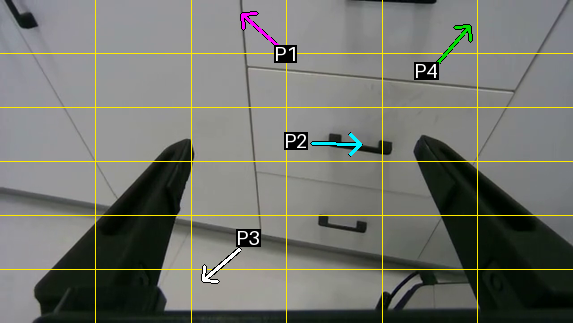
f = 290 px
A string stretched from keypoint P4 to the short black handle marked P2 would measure 198 mm.
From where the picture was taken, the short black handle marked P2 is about 453 mm away.
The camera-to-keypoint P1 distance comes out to 377 mm.
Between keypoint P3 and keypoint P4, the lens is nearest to keypoint P4.
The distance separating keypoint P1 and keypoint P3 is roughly 591 mm.
